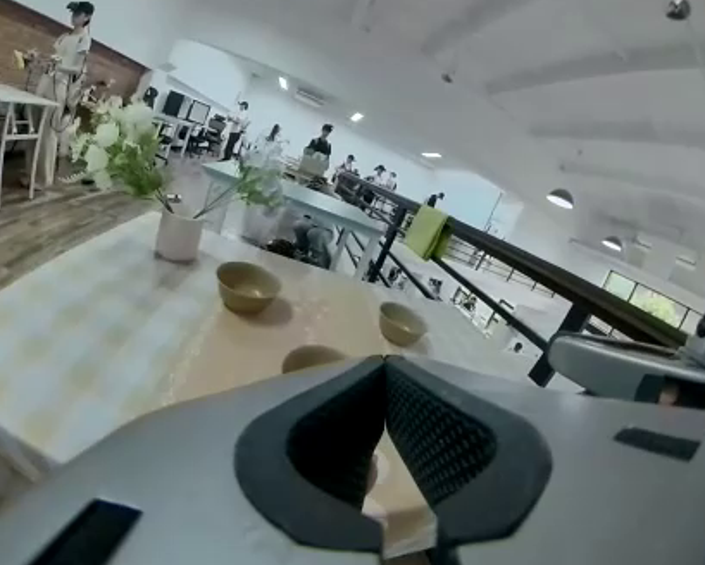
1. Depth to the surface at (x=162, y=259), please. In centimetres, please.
The camera is 42.6 cm from the surface at (x=162, y=259).
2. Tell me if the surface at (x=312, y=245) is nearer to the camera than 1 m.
No.
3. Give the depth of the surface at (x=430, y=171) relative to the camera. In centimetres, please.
Estimated at 492.3 cm.
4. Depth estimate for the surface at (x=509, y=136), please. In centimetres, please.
Estimated at 359.1 cm.
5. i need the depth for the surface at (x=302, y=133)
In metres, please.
The depth is 4.836 m.
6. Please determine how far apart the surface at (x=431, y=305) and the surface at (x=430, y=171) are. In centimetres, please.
Just about 497.0 cm.
